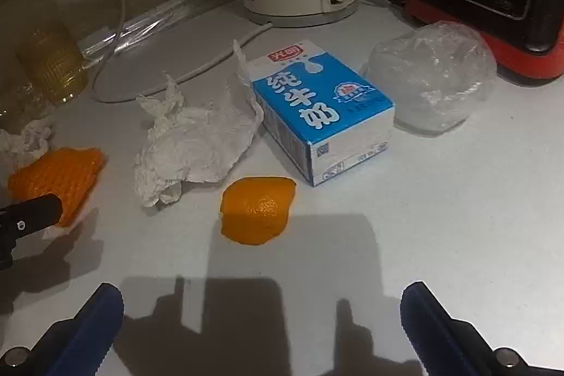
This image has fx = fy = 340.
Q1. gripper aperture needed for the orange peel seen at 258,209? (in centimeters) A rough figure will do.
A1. 4 centimeters.

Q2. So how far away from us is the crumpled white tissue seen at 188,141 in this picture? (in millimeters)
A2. 217 millimeters.

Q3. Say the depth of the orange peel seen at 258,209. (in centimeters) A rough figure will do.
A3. 19 centimeters.

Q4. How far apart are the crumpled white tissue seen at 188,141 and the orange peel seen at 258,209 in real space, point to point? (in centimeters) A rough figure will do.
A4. 7 centimeters.

